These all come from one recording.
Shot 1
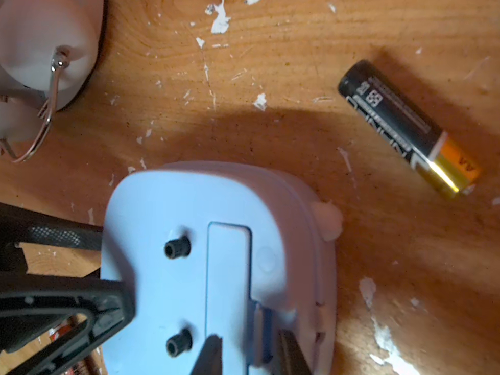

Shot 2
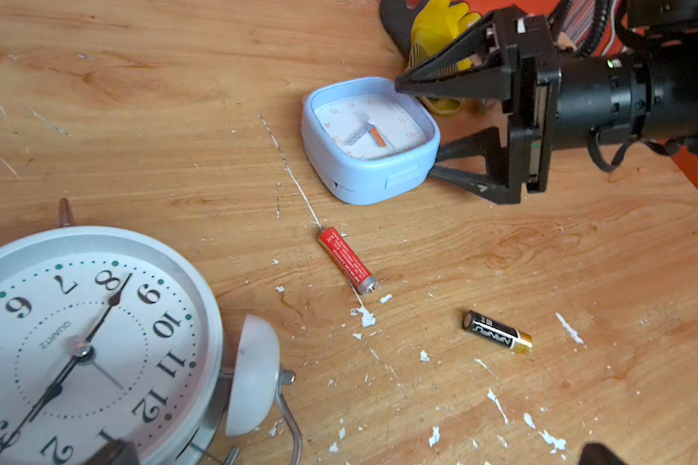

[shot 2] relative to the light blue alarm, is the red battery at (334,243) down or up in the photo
Down.
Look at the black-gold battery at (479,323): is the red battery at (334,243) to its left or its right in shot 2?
Left.
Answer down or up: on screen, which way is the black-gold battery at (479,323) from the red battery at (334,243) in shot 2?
Down.
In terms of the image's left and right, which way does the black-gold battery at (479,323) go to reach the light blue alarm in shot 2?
Left.
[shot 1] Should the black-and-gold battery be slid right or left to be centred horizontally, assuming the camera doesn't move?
Left.
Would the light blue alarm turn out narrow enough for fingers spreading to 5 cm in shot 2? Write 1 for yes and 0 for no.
0
